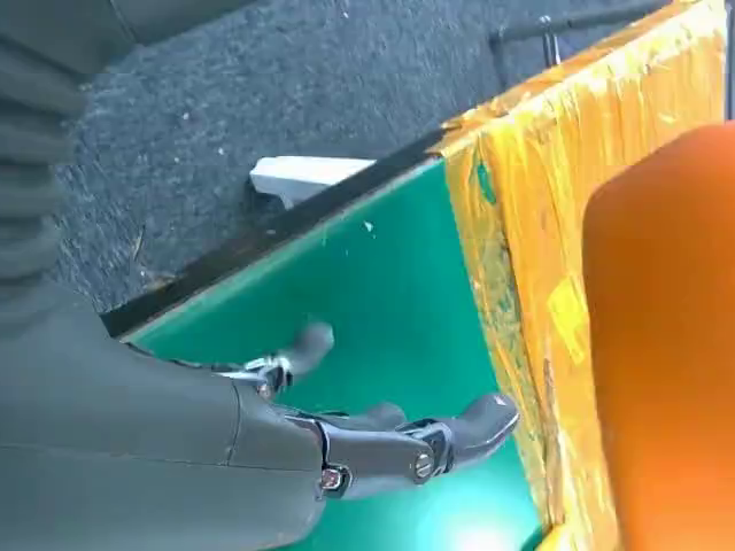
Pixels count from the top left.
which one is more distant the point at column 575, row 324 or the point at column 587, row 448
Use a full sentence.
From the camera's viewpoint, the farther of the point at column 575, row 324 and the point at column 587, row 448 is the point at column 587, row 448.
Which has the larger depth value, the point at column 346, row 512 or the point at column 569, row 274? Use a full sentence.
Between the point at column 346, row 512 and the point at column 569, row 274, the object deeper in the scene is the point at column 569, row 274.
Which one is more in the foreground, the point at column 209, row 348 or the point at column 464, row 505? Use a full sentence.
For the point at column 209, row 348 versus the point at column 464, row 505, closer to the camera is the point at column 209, row 348.
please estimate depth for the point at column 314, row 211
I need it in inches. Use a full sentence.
The scene depth at the point at column 314, row 211 is 9.2 inches.
